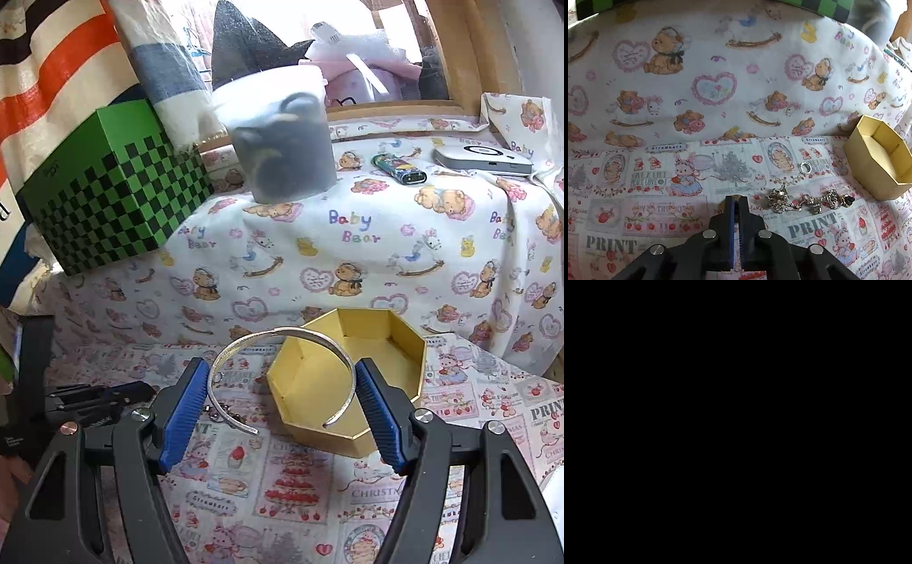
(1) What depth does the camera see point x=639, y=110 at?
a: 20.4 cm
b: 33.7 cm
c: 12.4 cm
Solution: c: 12.4 cm
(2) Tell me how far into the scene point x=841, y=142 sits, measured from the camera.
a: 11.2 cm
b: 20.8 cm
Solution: b: 20.8 cm
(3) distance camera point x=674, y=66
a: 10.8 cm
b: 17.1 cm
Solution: a: 10.8 cm
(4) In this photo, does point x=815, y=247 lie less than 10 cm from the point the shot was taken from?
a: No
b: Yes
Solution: b: Yes
